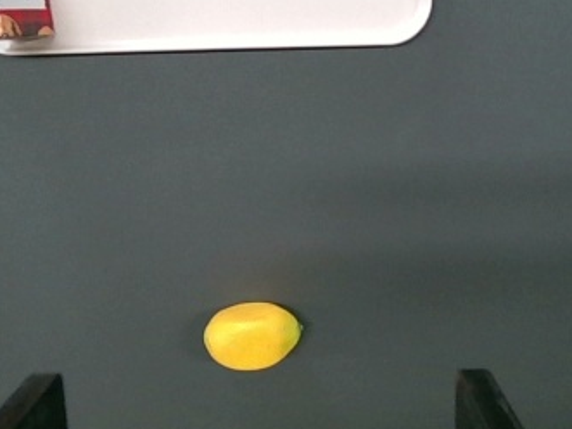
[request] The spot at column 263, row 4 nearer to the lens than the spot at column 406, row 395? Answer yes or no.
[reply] yes
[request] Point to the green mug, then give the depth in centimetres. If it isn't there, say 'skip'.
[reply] skip
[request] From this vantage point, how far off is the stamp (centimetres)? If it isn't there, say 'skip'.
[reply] skip
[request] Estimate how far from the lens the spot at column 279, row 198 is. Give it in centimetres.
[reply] 58.7 cm
